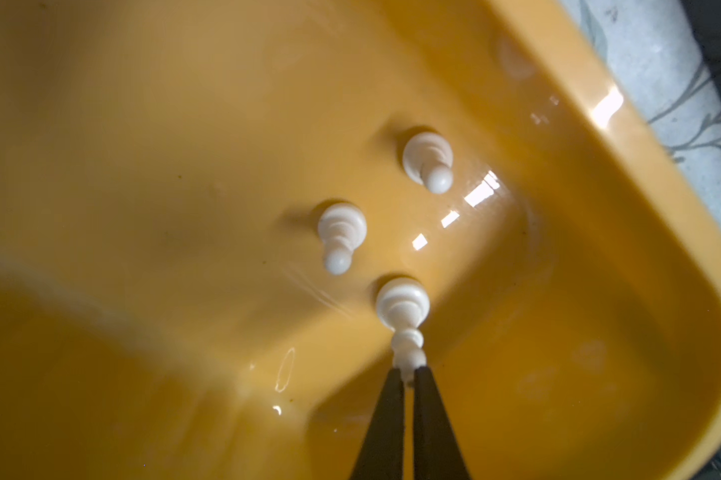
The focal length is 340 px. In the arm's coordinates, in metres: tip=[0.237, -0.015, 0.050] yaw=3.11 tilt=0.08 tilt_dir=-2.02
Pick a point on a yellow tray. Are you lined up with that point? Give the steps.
Yellow tray: pixel (191, 61)
Where the gripper would land: (402, 347)
Offset right in the image: about -0.058 m
Offset up in the image: about 0.079 m
Image right, in the arm's axes = (cos(yaw), sin(yaw)) = (cos(3.11), sin(3.11)) = (-1.000, 0.032)
Image up, in the arm's axes = (-sin(yaw), cos(yaw)) = (-0.032, -1.000)
Move = offset right * image right + offset up * image up = -0.058 * (-1.000, 0.032) + 0.079 * (-0.032, -1.000) = (0.055, -0.081) m
Goal = tip + move = (0.237, -0.015) + (0.055, -0.081) = (0.292, -0.096) m
Length of the move = sqrt(0.055^2 + (-0.081)^2) = 0.098 m
Lined up (within 0.02 m)? 0.098 >= 0.02, so no
